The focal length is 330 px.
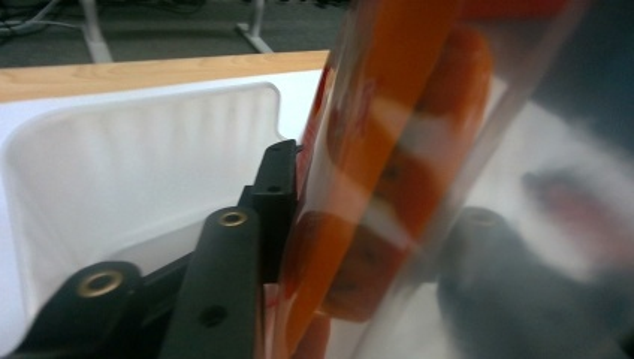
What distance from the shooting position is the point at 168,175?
0.603ft

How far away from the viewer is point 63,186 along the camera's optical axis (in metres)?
0.14

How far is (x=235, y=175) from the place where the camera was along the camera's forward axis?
217 millimetres

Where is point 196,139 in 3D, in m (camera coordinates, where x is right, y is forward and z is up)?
(-0.067, 0.180, 0.022)

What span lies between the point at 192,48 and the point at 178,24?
251mm

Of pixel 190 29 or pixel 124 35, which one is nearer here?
pixel 124 35

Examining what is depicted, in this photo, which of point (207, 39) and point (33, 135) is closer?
point (33, 135)

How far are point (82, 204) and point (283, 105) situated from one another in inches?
8.41

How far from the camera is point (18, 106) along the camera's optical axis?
0.788 feet

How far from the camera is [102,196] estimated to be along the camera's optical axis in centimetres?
16.6

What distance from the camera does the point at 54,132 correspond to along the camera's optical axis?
133 mm

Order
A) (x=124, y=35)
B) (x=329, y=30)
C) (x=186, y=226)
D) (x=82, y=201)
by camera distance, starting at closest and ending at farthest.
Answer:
(x=82, y=201)
(x=186, y=226)
(x=124, y=35)
(x=329, y=30)

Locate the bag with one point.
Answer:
[389, 172]

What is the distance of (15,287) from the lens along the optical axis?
0.17 m

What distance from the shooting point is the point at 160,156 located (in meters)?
0.17

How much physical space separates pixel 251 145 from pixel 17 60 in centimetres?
155.9

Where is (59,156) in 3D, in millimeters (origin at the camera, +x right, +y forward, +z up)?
(-110, 138, 10)

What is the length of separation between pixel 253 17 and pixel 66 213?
72.23 inches
